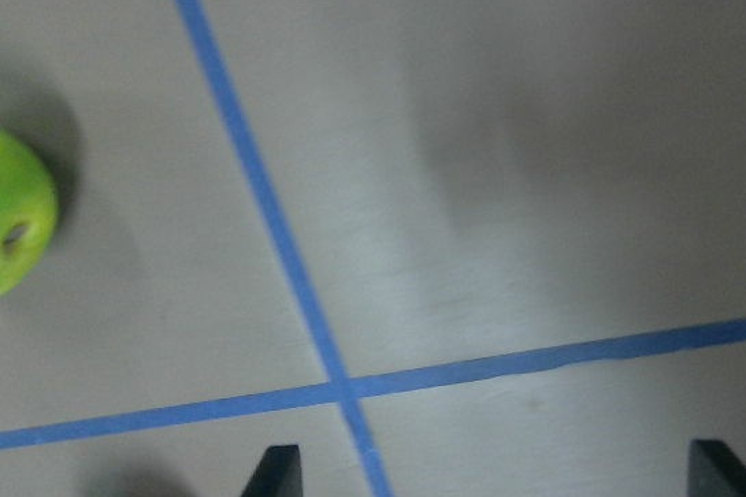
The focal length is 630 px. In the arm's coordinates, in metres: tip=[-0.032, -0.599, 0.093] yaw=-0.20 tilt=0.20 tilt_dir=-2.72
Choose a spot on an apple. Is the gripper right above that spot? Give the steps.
Apple: at (29, 197)
Where the gripper would land: (513, 312)
Gap right in the image ≈ -0.197 m
Gap up in the image ≈ 0.050 m
Image right, in the arm's axes = (cos(yaw), sin(yaw)) = (cos(-0.20), sin(-0.20)) = (0.980, -0.199)
Image up, in the arm's axes = (-sin(yaw), cos(yaw)) = (0.199, 0.980)
Move = gap right × image right + gap up × image up = -0.197 × (0.980, -0.199) + 0.050 × (0.199, 0.980) = (-0.183, 0.088) m
Target = tip + move = (-0.032, -0.599) + (-0.183, 0.088) = (-0.215, -0.511) m
Distance to move = √((-0.183)² + 0.088²) = 0.203 m
Lined up (within 0.02 m)? 0.203 ≥ 0.02, so no
